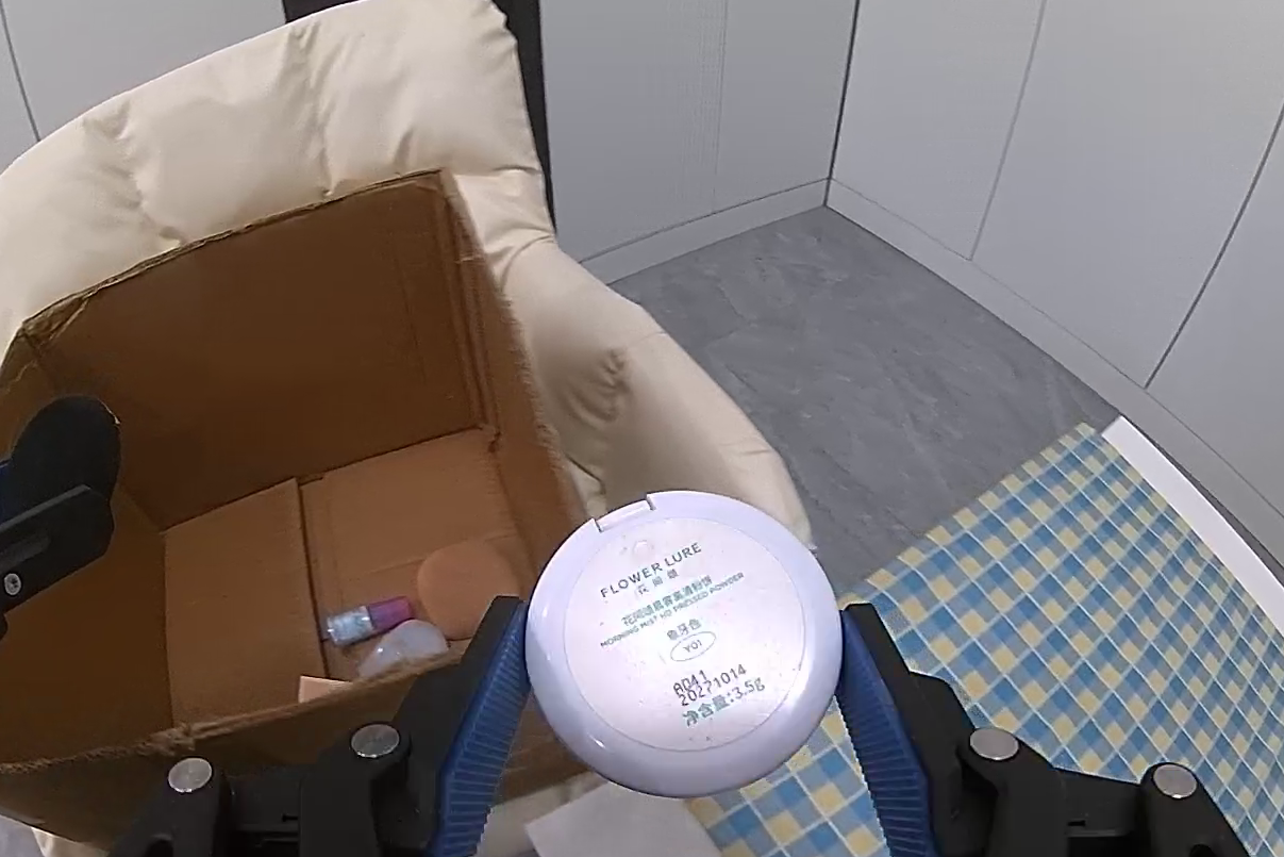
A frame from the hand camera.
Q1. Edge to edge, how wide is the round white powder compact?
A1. Approximately 5.5 cm

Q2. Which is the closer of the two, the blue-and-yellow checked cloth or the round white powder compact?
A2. The round white powder compact

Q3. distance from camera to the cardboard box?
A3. Approximately 38.6 cm

